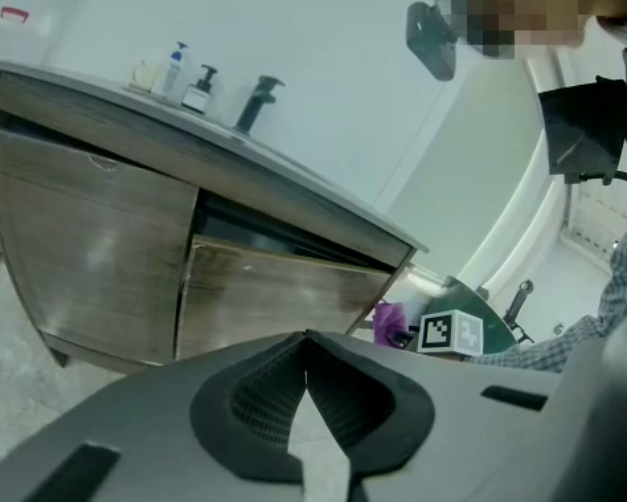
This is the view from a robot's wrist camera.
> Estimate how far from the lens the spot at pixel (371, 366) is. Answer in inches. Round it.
3
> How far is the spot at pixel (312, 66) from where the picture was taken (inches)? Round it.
20
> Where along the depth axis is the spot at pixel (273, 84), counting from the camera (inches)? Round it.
18
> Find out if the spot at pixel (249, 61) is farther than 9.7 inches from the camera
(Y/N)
Y.
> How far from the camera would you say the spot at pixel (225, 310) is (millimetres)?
282
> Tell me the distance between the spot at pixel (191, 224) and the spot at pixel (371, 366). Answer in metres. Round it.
0.26
